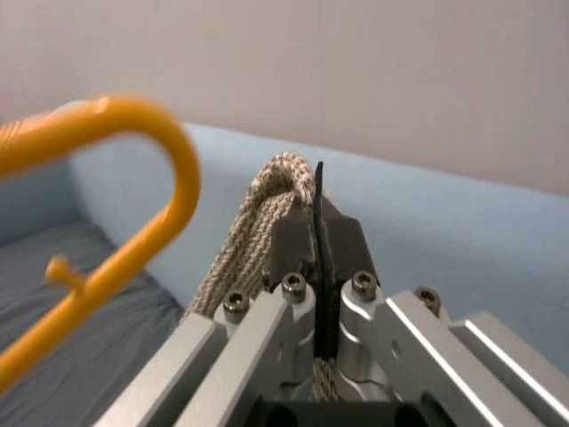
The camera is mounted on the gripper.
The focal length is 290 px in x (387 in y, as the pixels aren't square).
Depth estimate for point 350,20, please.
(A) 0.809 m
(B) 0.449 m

B

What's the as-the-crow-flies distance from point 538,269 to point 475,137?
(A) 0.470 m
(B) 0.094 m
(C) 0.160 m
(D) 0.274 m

C

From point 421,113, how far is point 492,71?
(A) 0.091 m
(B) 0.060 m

A

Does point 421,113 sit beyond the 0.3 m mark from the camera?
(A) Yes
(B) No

A

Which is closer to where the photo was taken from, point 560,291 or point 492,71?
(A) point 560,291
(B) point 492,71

A

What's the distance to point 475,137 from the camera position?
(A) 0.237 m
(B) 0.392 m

B

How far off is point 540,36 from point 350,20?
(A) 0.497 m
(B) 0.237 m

B

